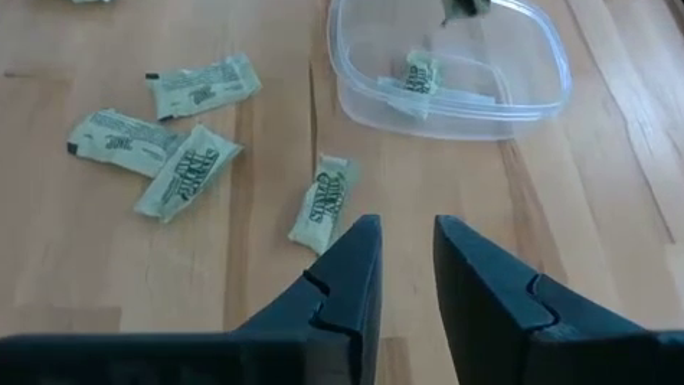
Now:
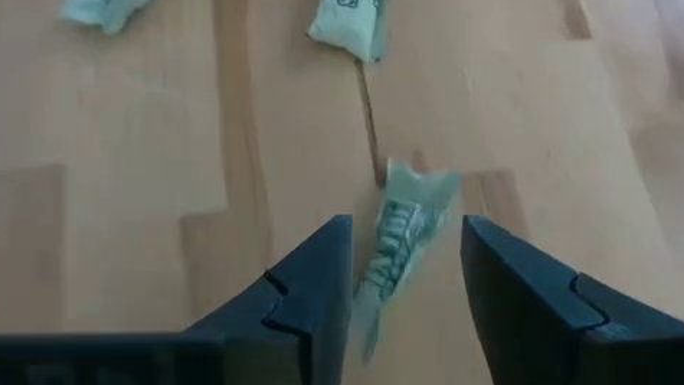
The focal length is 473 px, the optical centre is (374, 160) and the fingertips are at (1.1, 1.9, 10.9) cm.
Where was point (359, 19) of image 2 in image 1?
[321, 230]
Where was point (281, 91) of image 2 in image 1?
[265, 270]
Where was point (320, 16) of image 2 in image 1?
[297, 225]
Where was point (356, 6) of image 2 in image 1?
[321, 221]
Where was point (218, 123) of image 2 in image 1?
[222, 288]
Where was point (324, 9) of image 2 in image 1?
[300, 221]
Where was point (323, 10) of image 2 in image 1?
[299, 222]
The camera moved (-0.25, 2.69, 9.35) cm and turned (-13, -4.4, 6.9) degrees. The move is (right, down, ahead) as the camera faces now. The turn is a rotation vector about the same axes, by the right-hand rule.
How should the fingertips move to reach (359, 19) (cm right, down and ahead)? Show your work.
Match in image 1: (321, 230)
Lens distortion: small
Corrected for the turn = (321, 230) rotated by (13, 4.4, -6.9) degrees = (360, 126)
Disparity in y = 126 - 19 = 107 px
Pixels from centre = 126 - 160 = -34 px
Depth = (focal length * move down - pixels from centre * move ahead) / disparity = (473 * 2.69 - (-34) * 9.35) / 107 = (1272.37 - (-317.9)) / 107 = 1590.27 / 107 = 14.9 cm
Right of the camera = (x - centre x) * depth / focal length = (359 - 374) * 14.9 / 473 = -0.5 cm
Down from the camera = (y - centre y) * depth / focal length = (19 - 160) * 14.9 / 473 = -4.4 cm
Offset = (right, down, depth) - fingertips = (-0.5, -4.4, 14.9) - (1.1, 1.9, 10.9) = (-1.6, -6.3, 4.0) cm
Would the fingertips close on that exact spot? no
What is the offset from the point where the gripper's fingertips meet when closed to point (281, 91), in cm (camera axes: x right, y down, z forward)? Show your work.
Match in image 1: (265, 270)
Lens distortion: small
Corrected for the turn = (265, 270) rotated by (13, 4.4, -6.9) degrees = (312, 170)
Disparity in y = 170 - 91 = 79 px
Pixels from centre = 170 - 160 = 10 px
Depth = (focal length * move down - pixels from centre * move ahead) / disparity = (473 * 2.69 - 10 * 9.35) / 79 = (1272.37 - 93.5) / 79 = 1178.87 / 79 = 14.9 cm
Right of the camera = (x - centre x) * depth / focal length = (281 - 374) * 14.9 / 473 = -2.9 cm
Down from the camera = (y - centre y) * depth / focal length = (91 - 160) * 14.9 / 473 = -2.2 cm
Offset = (right, down, depth) - fingertips = (-2.9, -2.2, 14.9) - (1.1, 1.9, 10.9) = (-4.0, -4.1, 4.0) cm
Would the fingertips close on that exact spot? no
